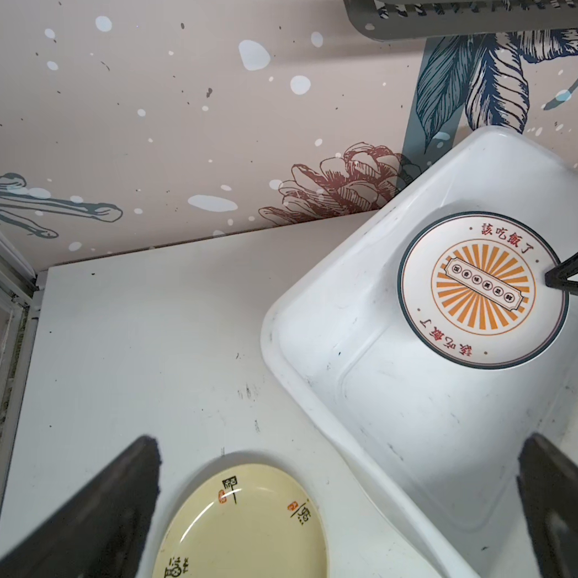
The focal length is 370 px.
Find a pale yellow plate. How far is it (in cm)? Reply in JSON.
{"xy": [246, 526], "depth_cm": 35.0}
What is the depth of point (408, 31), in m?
0.252
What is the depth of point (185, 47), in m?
0.366
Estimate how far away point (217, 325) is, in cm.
46.4
